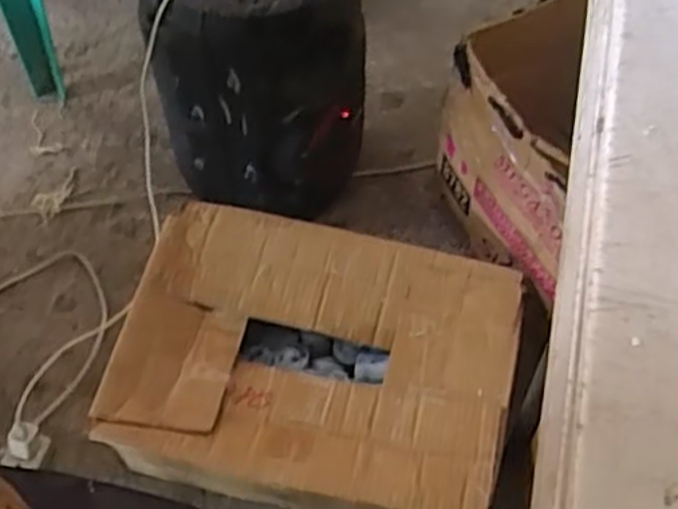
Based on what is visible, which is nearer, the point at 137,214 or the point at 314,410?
the point at 314,410

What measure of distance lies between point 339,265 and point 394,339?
4.25 inches

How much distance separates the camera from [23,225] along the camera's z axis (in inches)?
47.54

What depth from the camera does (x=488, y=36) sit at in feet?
3.27

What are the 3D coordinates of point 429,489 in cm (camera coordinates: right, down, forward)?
(9.0, 23.1, 80.7)

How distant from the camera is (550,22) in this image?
3.092ft

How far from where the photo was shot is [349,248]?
968 millimetres

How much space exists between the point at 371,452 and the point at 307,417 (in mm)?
79

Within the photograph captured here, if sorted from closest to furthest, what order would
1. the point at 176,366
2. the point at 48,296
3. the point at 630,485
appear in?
the point at 630,485, the point at 176,366, the point at 48,296

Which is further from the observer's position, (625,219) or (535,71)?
(535,71)

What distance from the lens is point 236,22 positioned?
2.760 feet

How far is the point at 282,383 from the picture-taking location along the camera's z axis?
2.942 feet

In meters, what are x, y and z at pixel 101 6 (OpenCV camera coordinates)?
(-0.429, -0.453, 1.531)

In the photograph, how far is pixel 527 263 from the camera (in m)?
0.94

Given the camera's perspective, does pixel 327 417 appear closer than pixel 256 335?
Yes

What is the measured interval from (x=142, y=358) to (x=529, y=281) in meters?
0.45

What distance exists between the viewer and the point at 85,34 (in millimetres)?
1438

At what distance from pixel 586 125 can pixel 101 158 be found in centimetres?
107.7

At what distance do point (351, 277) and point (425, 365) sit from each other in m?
0.13

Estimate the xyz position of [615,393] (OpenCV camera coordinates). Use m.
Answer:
(0.081, 0.041, 0.235)

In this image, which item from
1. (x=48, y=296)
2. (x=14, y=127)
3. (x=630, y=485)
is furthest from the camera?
(x=14, y=127)

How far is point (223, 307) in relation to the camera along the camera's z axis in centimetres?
96.9

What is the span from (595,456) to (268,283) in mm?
758
